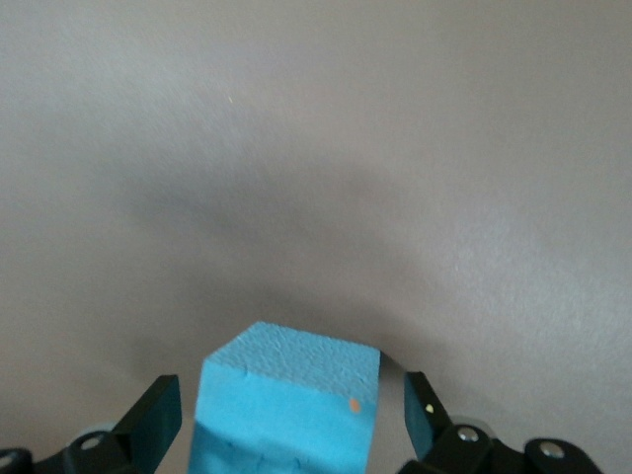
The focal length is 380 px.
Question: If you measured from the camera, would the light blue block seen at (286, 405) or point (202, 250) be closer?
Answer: the light blue block seen at (286, 405)

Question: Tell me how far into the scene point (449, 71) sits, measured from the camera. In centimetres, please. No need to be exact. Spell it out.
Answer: seventeen centimetres

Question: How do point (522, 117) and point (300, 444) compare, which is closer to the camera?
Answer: point (300, 444)

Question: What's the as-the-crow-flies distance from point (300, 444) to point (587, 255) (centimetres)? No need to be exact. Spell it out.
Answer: fourteen centimetres

